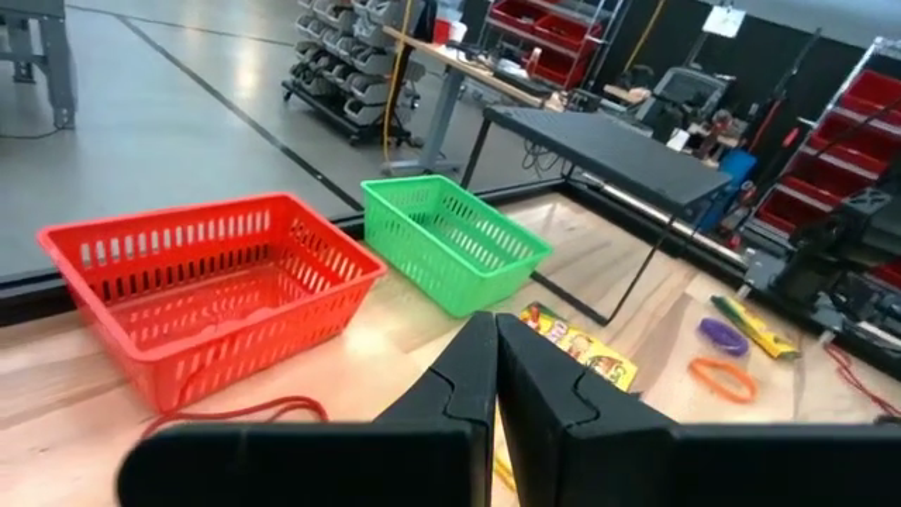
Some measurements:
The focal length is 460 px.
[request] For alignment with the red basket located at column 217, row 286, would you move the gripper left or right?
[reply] left
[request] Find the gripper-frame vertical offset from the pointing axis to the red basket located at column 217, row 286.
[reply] down by 2.8 in
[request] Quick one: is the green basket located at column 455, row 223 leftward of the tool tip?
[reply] yes
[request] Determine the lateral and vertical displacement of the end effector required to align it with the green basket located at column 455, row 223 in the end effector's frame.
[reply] left by 0.4 in, then down by 2.9 in
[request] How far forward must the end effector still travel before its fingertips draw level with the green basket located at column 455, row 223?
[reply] ~14.2 in
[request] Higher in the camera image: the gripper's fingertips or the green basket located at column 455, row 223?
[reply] the green basket located at column 455, row 223
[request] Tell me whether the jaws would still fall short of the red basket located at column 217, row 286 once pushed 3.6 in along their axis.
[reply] yes
